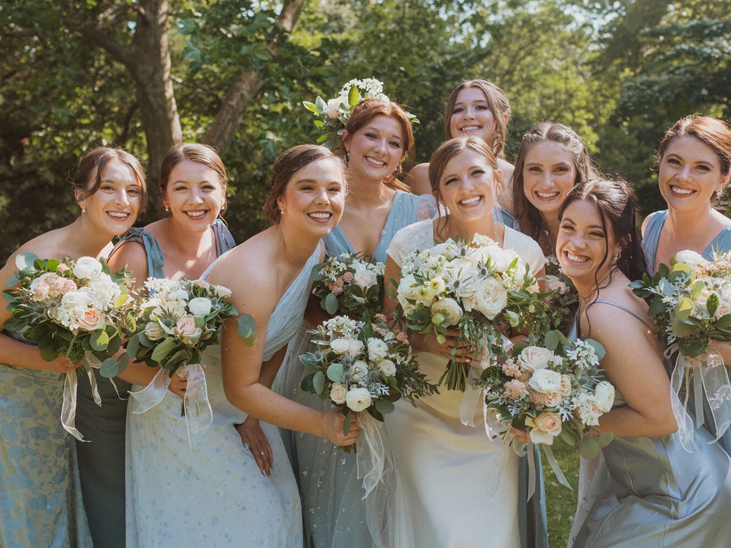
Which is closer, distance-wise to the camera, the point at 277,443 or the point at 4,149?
the point at 277,443

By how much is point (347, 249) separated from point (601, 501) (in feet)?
7.16

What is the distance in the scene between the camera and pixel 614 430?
135 inches

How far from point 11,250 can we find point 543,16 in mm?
17506

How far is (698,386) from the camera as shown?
354 cm

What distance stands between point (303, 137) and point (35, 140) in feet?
28.1

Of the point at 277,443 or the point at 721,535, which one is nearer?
the point at 721,535

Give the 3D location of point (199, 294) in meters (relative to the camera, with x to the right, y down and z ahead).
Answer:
(-0.82, 0.10, 3.51)

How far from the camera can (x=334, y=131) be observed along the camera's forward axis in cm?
515

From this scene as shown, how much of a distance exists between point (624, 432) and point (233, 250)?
7.31ft

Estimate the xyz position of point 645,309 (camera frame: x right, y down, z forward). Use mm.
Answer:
(1420, 179, 3531)

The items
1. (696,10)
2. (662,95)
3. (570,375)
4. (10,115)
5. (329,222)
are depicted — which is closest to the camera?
(570,375)

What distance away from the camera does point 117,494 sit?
4435mm

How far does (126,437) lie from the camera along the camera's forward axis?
408cm

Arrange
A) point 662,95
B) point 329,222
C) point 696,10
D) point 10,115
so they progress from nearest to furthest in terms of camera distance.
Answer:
1. point 329,222
2. point 10,115
3. point 662,95
4. point 696,10

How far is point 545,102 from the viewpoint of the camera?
22.5 m

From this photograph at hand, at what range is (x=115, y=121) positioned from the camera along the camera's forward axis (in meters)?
14.6

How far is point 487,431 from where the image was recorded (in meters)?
3.50

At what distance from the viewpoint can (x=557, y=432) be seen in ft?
10.5

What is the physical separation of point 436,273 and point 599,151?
19.4m

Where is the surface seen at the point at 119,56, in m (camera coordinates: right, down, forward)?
(-3.69, -3.27, 10.65)

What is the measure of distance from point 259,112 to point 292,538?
9.13m
